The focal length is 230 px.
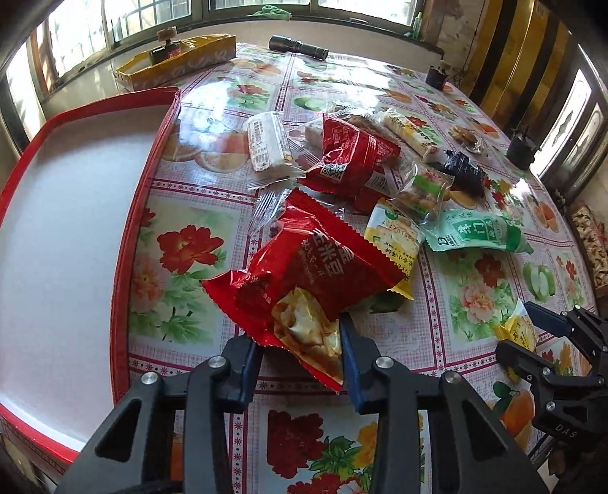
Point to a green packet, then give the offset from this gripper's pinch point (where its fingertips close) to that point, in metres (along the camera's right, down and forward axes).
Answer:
(475, 232), offset (0.141, -0.055, 0.020)

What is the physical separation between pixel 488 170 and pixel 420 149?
0.460 feet

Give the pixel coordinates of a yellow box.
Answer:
[179, 63]

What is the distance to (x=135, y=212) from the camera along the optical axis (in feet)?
0.340

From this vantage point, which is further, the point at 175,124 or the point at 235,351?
the point at 175,124

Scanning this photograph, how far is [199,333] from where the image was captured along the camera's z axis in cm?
11.7

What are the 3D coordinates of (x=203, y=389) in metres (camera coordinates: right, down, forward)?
(-0.032, 0.043, 0.063)

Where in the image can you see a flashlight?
[298,48]

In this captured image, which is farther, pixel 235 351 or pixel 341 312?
pixel 341 312

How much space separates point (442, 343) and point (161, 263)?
0.186 m

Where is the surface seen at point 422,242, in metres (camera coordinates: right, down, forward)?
(0.085, -0.010, 0.148)

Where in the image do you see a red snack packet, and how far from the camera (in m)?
(315,262), 0.102 m

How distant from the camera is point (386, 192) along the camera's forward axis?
0.538 feet

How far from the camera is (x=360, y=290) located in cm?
11.1

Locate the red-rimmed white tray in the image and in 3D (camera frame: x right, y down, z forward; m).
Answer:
(125, 243), at (-0.089, -0.007, 0.095)

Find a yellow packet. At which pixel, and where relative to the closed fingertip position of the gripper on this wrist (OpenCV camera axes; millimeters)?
(395,236), offset (62, -49, 15)

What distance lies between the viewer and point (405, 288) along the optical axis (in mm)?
134

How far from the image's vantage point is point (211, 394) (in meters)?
0.062

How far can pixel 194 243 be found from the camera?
0.138m

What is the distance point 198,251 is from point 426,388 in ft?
0.459

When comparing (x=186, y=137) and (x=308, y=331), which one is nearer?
(x=308, y=331)

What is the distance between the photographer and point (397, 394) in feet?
0.199

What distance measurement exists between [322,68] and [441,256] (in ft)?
1.490
